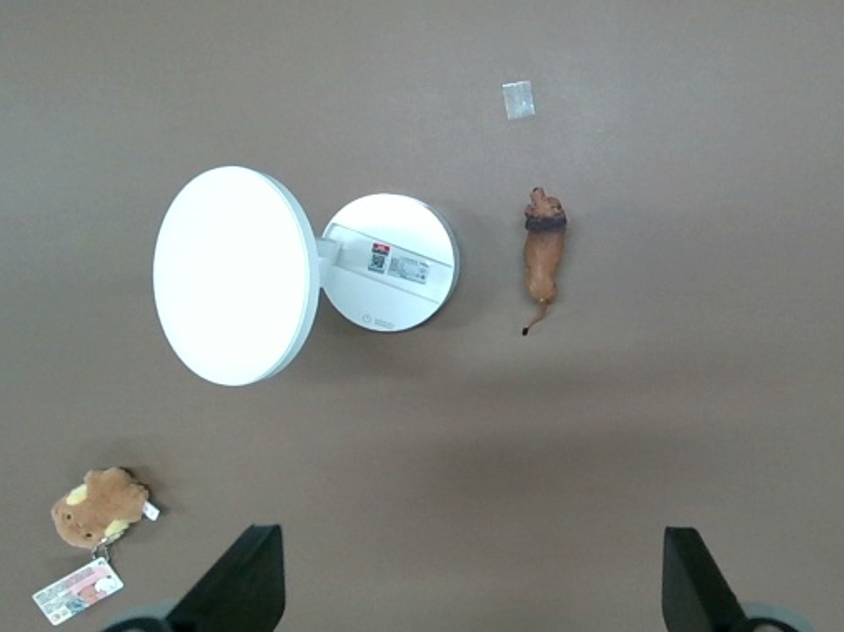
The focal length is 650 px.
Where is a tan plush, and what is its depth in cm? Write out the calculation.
Position in the image: (99, 511)
Opposite edges: (78, 486), (123, 533)
Apparent span = √((123 − 78)² + (533 − 486)²) = 65 px
Physical span ≈ 5.9 cm
Distance = focal length × physical span ÷ apparent span = 650 × 5.9 ÷ 65 = 59.0 cm
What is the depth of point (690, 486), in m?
0.592
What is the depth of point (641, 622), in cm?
60.9
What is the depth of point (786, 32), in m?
0.544
